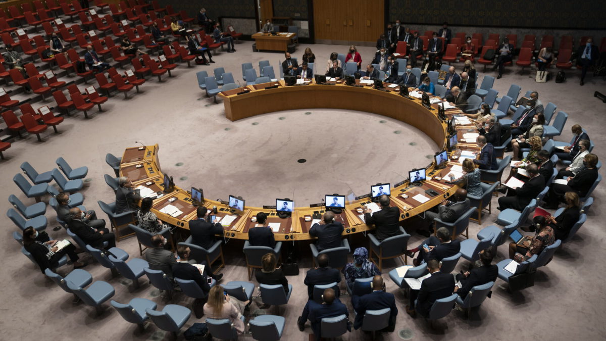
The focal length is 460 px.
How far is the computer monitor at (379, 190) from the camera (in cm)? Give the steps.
Endpoints: (370, 191), (390, 188)
Physical size: about 37.4 cm
Apparent size = sqrt((390 - 370)^2 + (191 - 188)^2) = 20 px
Distance = focal length * physical size / apparent size = 460 * 37.4 / 20 = 860.2 cm
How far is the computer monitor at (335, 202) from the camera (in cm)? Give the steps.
Endpoints: (324, 200), (345, 201)
Physical size: about 37.7 cm
Apparent size = sqrt((345 - 324)^2 + (201 - 200)^2) = 21 px
Distance = focal length * physical size / apparent size = 460 * 37.7 / 21 = 825.8 cm
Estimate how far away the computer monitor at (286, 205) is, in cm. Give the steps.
Endpoints: (275, 205), (294, 205)
Physical size: about 34.2 cm
Apparent size = 294 - 275 = 19 px
Distance = focal length * physical size / apparent size = 460 * 34.2 / 19 = 828.0 cm
